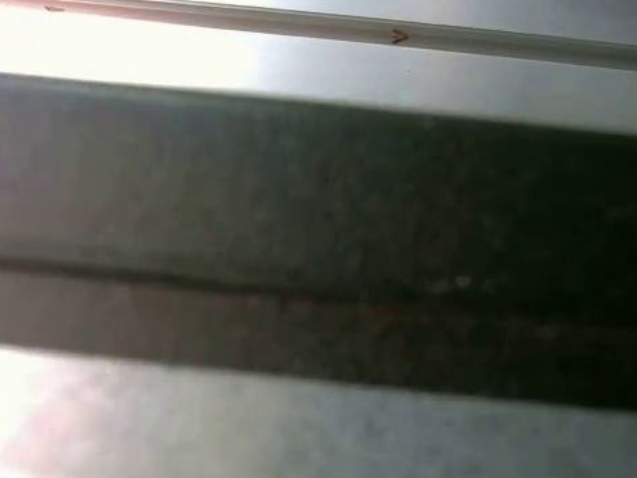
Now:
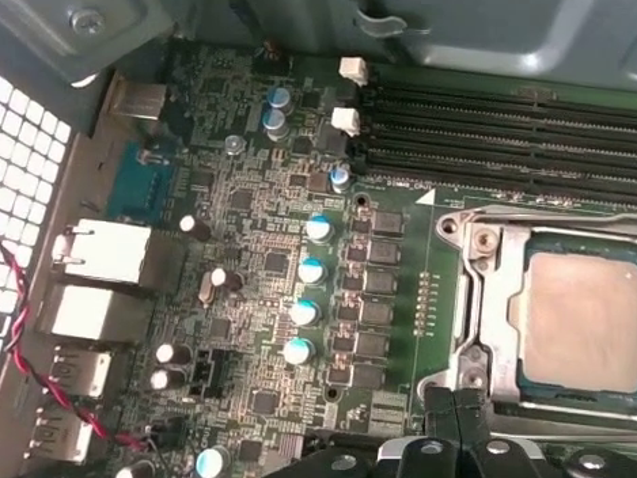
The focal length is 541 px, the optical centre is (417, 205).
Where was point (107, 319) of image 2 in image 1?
out of view
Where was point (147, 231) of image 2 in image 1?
out of view
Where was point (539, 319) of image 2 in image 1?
out of view
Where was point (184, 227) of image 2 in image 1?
out of view
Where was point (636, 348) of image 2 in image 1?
out of view
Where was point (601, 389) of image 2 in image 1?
out of view
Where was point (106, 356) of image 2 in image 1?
out of view
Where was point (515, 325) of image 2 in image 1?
out of view
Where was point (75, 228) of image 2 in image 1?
out of view
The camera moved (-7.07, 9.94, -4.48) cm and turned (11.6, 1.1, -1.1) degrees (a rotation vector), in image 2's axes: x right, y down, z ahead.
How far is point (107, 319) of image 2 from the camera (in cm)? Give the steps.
Match in image 1: out of view, so can't triangulate
Estimated depth ≈ 15.5 cm
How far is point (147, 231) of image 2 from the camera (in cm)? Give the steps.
Match in image 1: out of view, so can't triangulate
Estimated depth ≈ 16.0 cm
